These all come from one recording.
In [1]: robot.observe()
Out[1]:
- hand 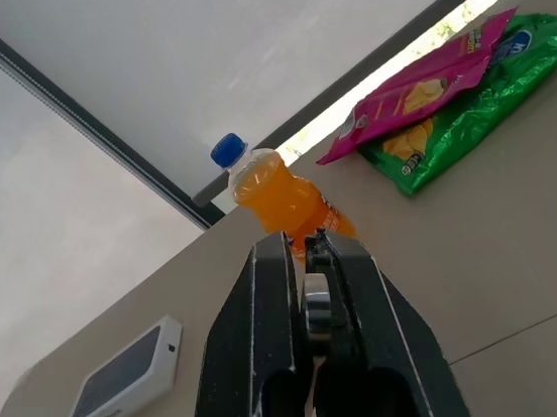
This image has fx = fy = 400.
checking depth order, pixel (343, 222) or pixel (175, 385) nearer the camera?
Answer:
Pixel (343, 222)
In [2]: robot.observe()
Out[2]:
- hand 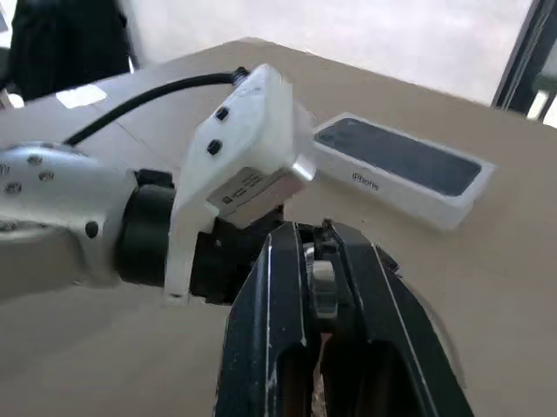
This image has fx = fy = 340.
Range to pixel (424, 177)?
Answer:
Approximately 31.0 cm
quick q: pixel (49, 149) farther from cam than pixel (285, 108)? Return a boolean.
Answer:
True
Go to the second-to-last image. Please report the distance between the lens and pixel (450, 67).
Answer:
Approximately 39.7 cm
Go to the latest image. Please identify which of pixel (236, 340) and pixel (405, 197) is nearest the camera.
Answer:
Pixel (236, 340)
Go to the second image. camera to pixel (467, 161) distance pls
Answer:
Approximately 32.8 cm
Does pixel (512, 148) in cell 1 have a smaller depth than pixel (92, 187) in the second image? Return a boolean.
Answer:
False
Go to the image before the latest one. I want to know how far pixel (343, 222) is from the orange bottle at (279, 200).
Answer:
Approximately 6.8 cm
